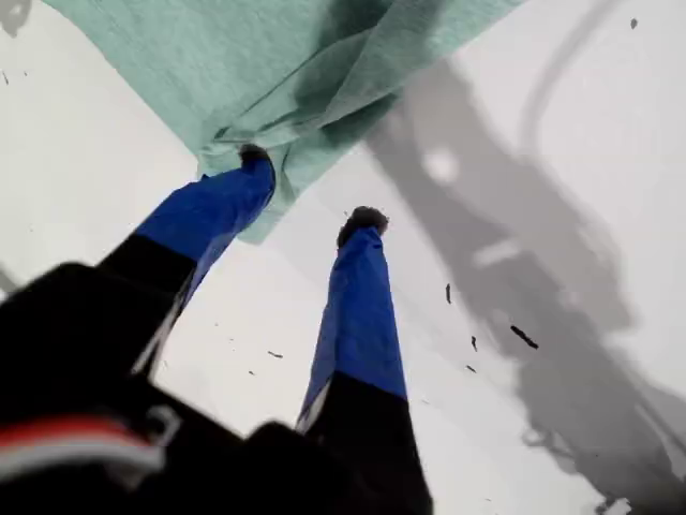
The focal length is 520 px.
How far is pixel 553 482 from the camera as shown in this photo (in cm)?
28.6

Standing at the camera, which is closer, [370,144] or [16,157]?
[370,144]

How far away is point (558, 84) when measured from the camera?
18.8 centimetres

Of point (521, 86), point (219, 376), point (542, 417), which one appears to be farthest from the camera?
point (219, 376)

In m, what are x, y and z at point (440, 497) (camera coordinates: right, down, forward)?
(0.063, 0.151, 0.333)

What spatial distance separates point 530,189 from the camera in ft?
0.694

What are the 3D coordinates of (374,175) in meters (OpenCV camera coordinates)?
(0.016, -0.037, 0.238)

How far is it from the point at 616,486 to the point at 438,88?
218 mm

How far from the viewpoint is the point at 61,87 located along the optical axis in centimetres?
30.1

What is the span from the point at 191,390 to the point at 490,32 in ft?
1.077

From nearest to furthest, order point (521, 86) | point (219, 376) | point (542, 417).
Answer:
1. point (521, 86)
2. point (542, 417)
3. point (219, 376)

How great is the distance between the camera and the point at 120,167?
0.313 m

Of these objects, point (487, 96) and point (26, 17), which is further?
point (26, 17)

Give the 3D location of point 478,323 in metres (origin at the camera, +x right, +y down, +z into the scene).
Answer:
(0.067, 0.032, 0.255)

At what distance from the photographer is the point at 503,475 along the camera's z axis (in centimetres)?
30.0

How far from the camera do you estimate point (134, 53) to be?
0.259 m

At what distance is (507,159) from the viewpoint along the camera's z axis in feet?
0.686

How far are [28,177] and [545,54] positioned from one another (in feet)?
1.080

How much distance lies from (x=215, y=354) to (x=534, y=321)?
219mm

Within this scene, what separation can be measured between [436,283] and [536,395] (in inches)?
2.98

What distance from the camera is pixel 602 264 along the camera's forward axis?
0.215 metres

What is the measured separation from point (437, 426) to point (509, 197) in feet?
0.490

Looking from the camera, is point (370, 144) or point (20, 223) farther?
point (20, 223)
